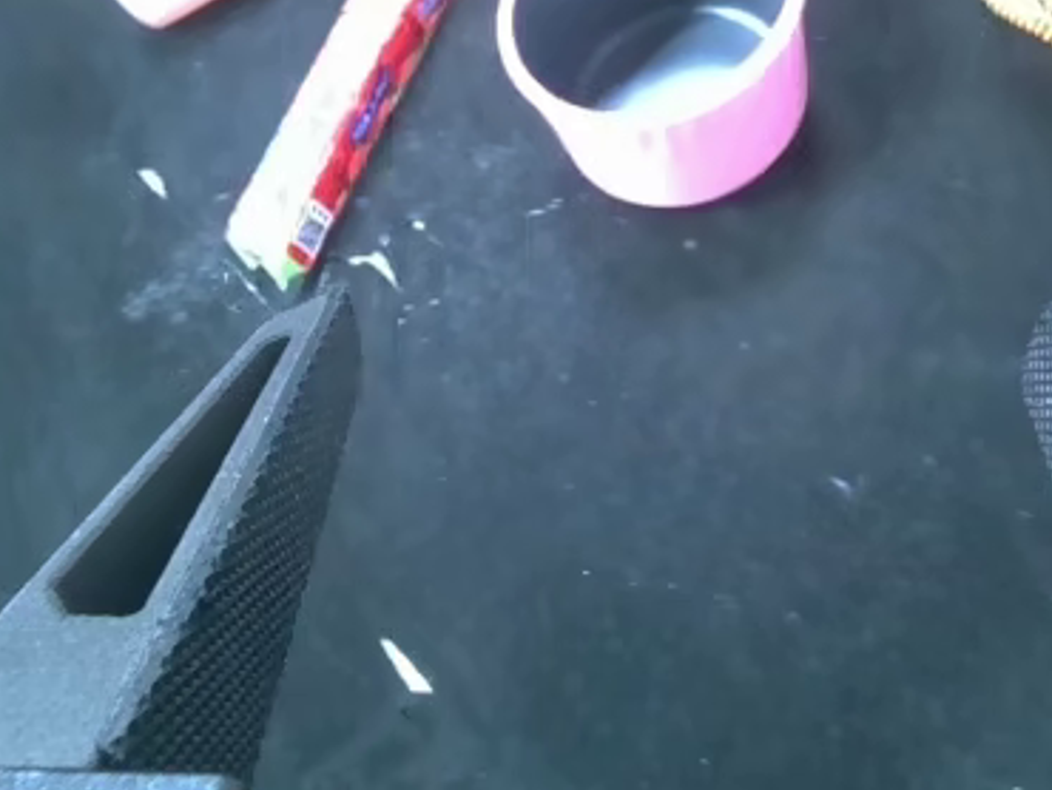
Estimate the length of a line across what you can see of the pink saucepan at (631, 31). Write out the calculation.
Actual size ≈ 8.6 cm
Edge pixels: (498, 31), (803, 31)
Size in pixels = 803 − 498 = 305 px
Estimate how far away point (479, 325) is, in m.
0.30
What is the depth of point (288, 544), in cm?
10.7
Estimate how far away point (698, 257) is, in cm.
28.6
